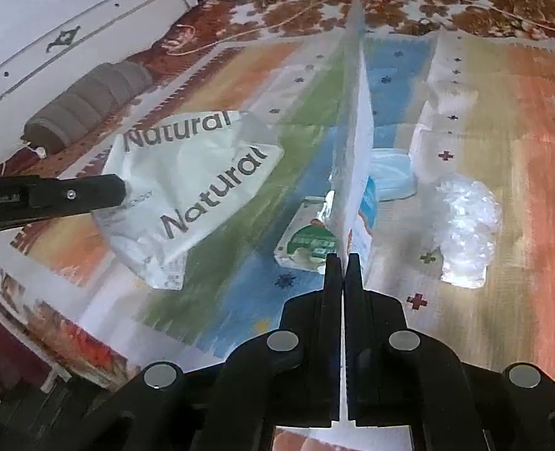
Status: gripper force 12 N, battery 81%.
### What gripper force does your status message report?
The gripper force is 12 N.

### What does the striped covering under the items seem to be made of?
Printed fabric

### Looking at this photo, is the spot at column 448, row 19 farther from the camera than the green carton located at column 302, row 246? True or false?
true

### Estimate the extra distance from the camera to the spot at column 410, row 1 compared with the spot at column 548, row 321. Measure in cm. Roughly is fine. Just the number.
64

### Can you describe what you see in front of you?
I see my black gripper over a colourful striped cloth with a green and white packet, a light blue item and some crumpled white items on it.

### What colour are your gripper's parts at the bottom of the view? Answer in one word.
Black

